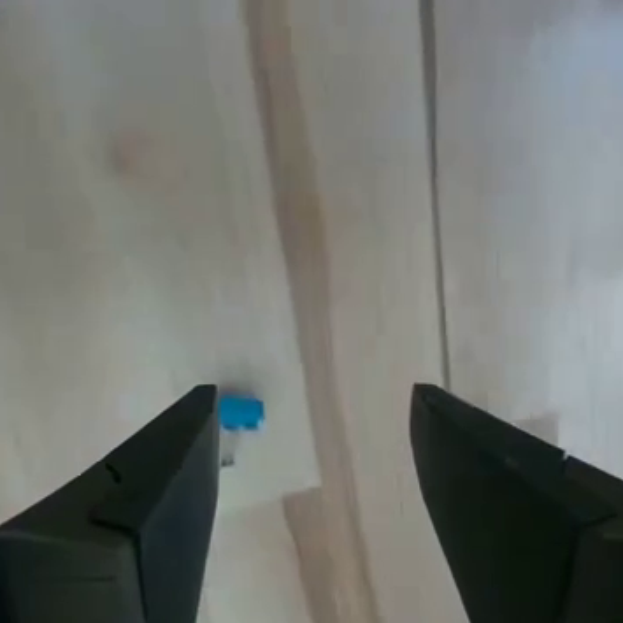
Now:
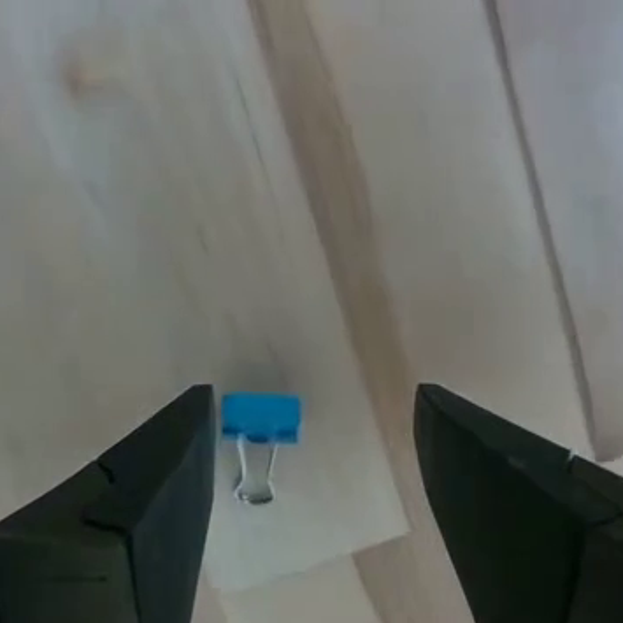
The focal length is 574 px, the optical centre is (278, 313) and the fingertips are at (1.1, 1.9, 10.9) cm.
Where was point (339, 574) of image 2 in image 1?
[271, 510]
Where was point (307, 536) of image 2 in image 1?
[253, 485]
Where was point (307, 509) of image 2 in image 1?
[256, 467]
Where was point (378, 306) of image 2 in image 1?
[323, 336]
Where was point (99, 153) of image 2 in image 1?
[133, 219]
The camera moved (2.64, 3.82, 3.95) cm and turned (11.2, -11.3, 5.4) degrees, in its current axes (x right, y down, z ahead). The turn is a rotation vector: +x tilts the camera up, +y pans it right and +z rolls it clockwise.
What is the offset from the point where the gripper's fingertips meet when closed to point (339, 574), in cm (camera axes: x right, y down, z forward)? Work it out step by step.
Match in image 1: (271, 510)
Lens distortion: small
Corrected for the turn = (271, 510) rotated by (-11.2, 11.3, -5.4) degrees = (417, 647)
Shift in x = 417 - 339 = 78 px
Pixels from centre = 417 - 278 = 139 px
Depth = (focal length * move right - pixels from centre * move ahead) / shift = (574 * 2.64 - 139 * 3.95) / 78 = (1515.36 - 549.05) / 78 = 966.31 / 78 = 12.4 cm
Right of the camera = (x - centre x) * depth / focal length = (339 - 278) * 12.4 / 574 = 1.3 cm
Down from the camera = (y - centre y) * depth / focal length = (574 - 313) * 12.4 / 574 = 5.6 cm
Offset = (right, down, depth) - fingertips = (1.3, 5.6, 12.4) - (1.1, 1.9, 10.9) = (0.2, 3.7, 1.5) cm
If I closed now, would that point be between the fingertips? no
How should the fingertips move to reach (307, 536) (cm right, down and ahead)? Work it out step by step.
Match in image 1: (253, 485)
Lens distortion: small
Corrected for the turn = (253, 485) rotated by (-11.2, 11.3, -5.4) degrees = (394, 617)
Shift in x = 394 - 307 = 87 px
Pixels from centre = 394 - 278 = 116 px
Depth = (focal length * move right - pixels from centre * move ahead) / shift = (574 * 2.64 - 116 * 3.95) / 87 = (1515.36 - 458.2) / 87 = 1057.16 / 87 = 12.2 cm
Right of the camera = (x - centre x) * depth / focal length = (307 - 278) * 12.2 / 574 = 0.6 cm
Down from the camera = (y - centre y) * depth / focal length = (536 - 313) * 12.2 / 574 = 4.7 cm
Offset = (right, down, depth) - fingertips = (0.6, 4.7, 12.2) - (1.1, 1.9, 10.9) = (-0.5, 2.8, 1.3) cm
If I closed now, would that point be between the fingertips? no
